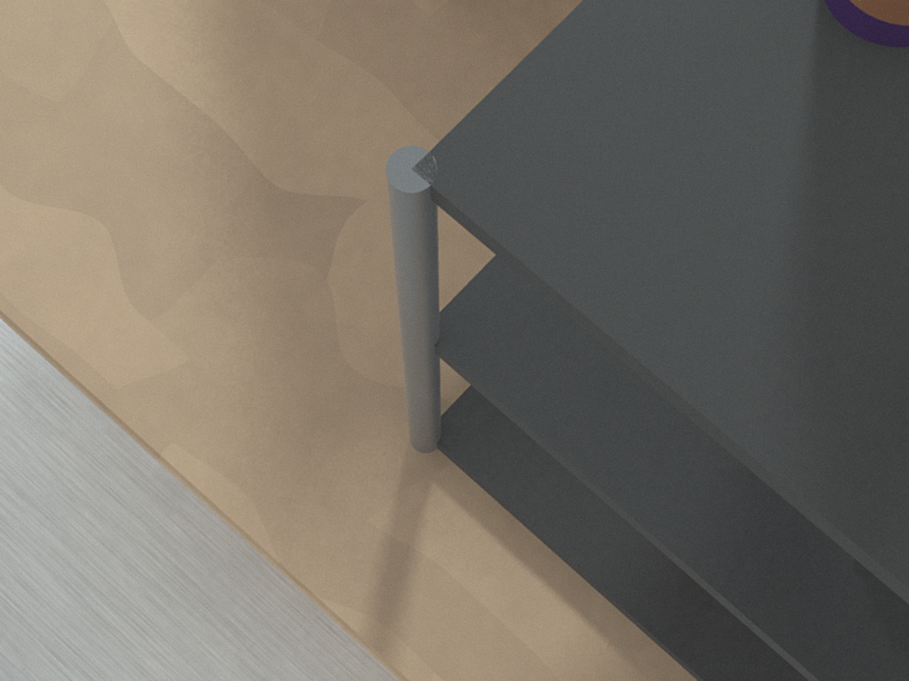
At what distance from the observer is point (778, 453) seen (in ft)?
1.611

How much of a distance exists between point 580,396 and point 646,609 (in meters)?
0.191

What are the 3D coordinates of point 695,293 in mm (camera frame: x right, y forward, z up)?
(80, 508, 16)

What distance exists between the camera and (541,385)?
0.678 m

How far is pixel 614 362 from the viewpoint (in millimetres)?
682

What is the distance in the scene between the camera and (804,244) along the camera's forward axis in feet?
1.686

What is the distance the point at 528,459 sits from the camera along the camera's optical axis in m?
0.845

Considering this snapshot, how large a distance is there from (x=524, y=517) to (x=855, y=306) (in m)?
0.357

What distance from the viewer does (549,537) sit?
831 mm

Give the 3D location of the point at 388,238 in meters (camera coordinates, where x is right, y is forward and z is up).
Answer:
(-0.039, 0.899, 0.060)

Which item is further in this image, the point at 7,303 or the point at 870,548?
the point at 7,303

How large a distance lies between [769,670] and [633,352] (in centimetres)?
36.7

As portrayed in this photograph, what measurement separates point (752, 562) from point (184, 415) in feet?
1.160

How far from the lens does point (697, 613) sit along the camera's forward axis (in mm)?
819

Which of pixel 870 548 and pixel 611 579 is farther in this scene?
pixel 611 579

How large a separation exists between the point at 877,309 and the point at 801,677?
358mm

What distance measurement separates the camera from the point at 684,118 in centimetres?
52.8

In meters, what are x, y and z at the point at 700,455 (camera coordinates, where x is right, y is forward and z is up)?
(0.107, 0.668, -0.050)

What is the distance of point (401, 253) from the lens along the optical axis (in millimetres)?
575

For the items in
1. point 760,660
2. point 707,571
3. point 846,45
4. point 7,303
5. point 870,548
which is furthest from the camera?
point 7,303

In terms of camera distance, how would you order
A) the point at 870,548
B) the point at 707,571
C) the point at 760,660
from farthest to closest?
the point at 760,660 → the point at 707,571 → the point at 870,548

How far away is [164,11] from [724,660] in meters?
0.510
